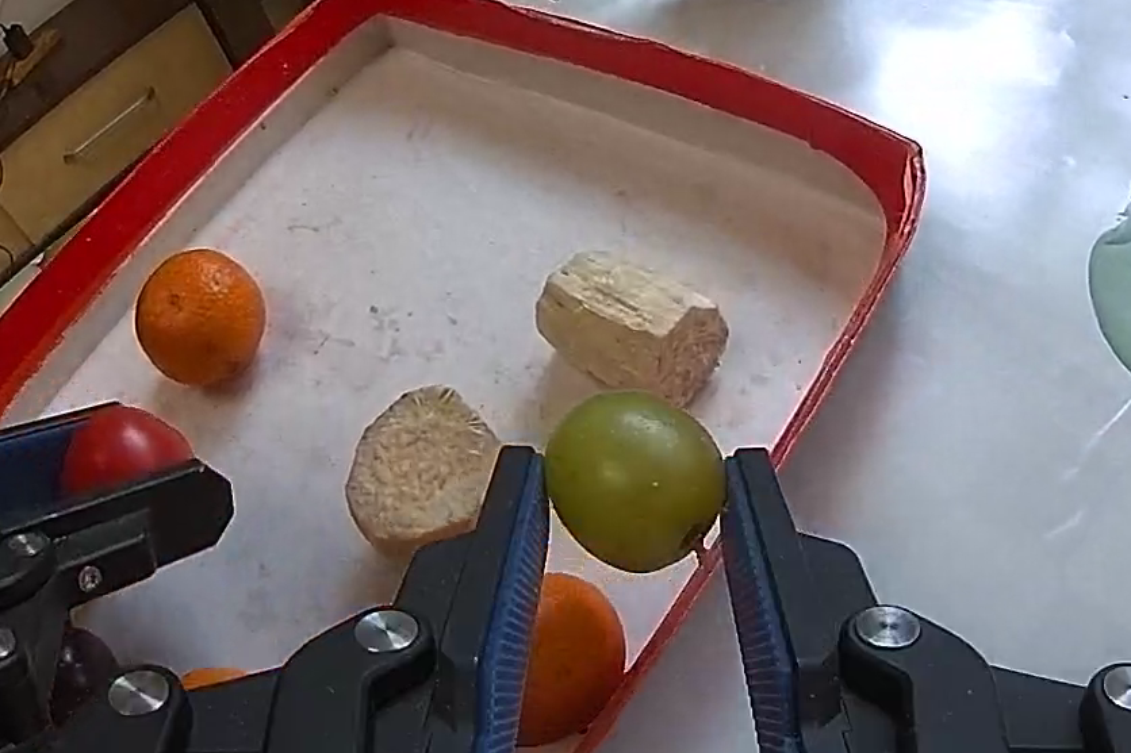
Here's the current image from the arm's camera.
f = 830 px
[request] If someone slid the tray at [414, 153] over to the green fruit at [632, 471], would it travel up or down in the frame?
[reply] down
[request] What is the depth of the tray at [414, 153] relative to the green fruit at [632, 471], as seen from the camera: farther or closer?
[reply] farther
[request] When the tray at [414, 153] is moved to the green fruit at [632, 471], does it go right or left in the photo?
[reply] right
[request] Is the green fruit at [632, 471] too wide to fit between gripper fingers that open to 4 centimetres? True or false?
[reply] False.
